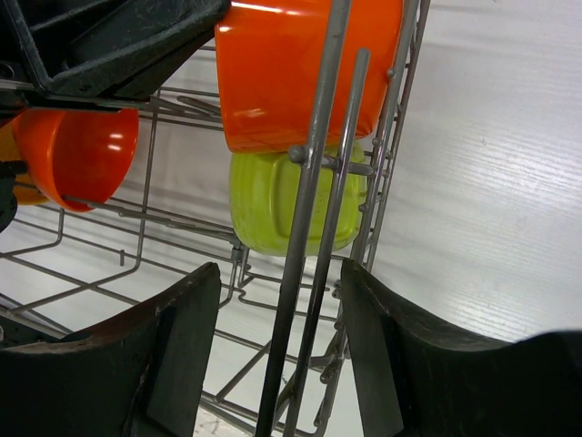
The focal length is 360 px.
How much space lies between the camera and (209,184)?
0.359 meters

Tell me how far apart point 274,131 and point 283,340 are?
102mm

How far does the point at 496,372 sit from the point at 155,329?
2.70 inches

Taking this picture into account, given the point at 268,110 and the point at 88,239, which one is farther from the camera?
the point at 88,239

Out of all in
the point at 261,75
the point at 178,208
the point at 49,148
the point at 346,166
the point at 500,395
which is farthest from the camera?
the point at 178,208

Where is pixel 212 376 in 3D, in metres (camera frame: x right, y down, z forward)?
(-0.090, 0.173, 0.398)

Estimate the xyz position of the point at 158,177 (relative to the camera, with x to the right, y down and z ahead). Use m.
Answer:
(-0.141, -0.045, 0.378)

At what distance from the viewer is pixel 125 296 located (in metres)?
0.418

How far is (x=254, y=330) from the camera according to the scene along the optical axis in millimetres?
371

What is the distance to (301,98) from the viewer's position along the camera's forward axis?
153 millimetres

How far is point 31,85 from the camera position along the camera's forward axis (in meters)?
0.152

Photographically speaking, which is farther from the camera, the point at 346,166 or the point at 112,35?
the point at 112,35

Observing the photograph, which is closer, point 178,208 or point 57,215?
point 178,208

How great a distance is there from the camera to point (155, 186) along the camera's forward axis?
38.0 cm

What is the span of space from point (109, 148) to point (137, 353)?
0.289 metres

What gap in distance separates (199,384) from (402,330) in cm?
7.3

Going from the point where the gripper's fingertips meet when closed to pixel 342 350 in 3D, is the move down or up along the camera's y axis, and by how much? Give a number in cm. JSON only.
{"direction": "down", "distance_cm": 4.3}

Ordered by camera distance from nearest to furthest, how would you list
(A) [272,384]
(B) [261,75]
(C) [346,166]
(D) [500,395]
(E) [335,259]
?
(D) [500,395]
(A) [272,384]
(C) [346,166]
(B) [261,75]
(E) [335,259]

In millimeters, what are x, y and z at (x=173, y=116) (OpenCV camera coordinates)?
(-122, -107, 365)

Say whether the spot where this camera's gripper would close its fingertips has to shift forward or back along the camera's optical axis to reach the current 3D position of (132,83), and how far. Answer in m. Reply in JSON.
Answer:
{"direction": "forward", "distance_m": 0.020}

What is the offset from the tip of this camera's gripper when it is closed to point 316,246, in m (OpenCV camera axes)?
(0.020, -0.003, 0.079)

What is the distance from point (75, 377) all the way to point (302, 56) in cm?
13.2

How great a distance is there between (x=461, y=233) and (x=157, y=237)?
0.302 metres

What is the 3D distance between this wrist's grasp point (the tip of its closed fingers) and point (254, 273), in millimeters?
214

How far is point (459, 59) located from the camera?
0.282m

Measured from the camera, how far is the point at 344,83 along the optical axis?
0.143 meters

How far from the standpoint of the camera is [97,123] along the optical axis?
29.9 cm
